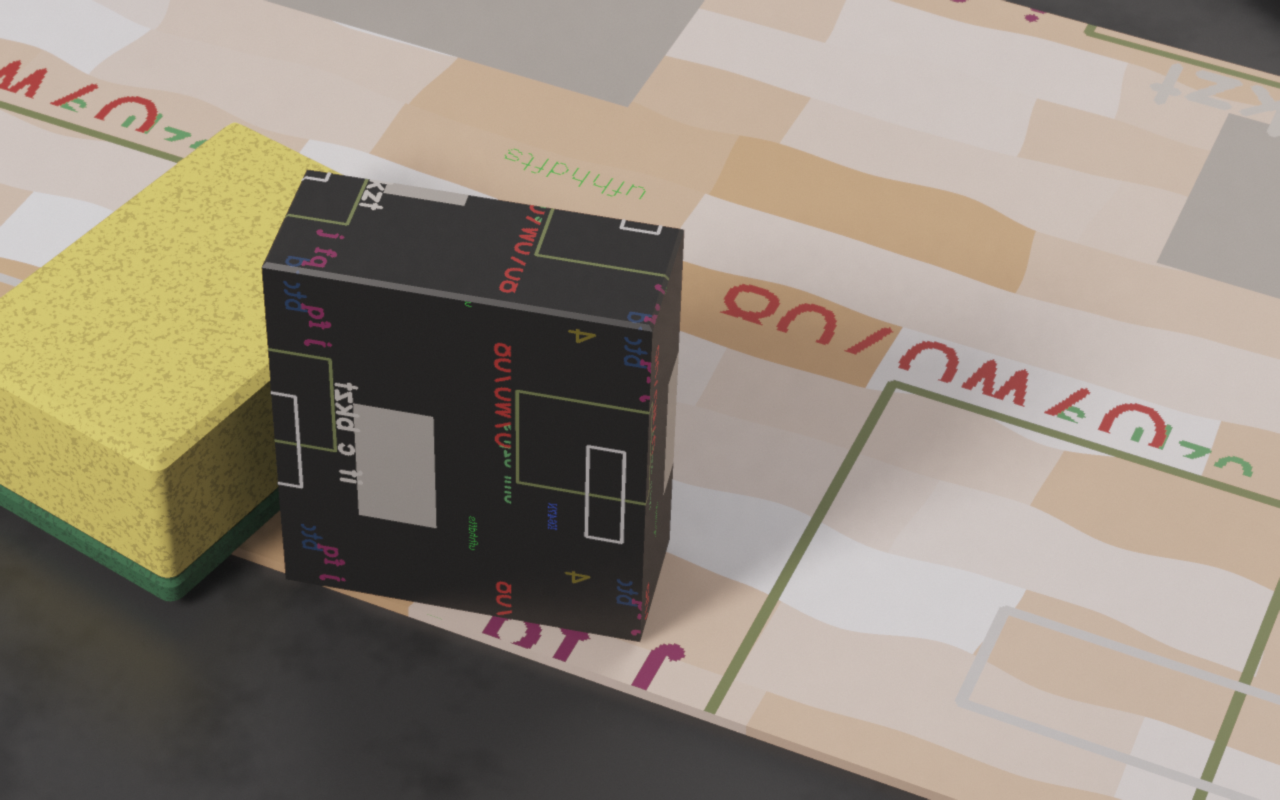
Tell me the distance between the camera and the sponge @ (x=152, y=371). Answer in centimetres. No need to be exact. 61
distance the surface at (x=70, y=354) and the surface at (x=1271, y=66)
Answer in centimetres. No need to be exact. 32
distance from the sponge @ (x=152, y=371) to the box @ (x=474, y=401), in centimetres? No need to be exact. 7
What's the range from the camera to the box @ (x=474, y=401), in centimetres? No need to be exact. 58
Can you estimate how far the surface at (x=158, y=174) is from the surface at (x=517, y=427), in centimetres? No need to be exact. 17
How far off is the surface at (x=517, y=427) from whoever took this picture, in centimetres? No need to be exact. 58
does the surface at (x=445, y=427) exceed 40 centimeters in distance from the camera
(yes/no) Yes
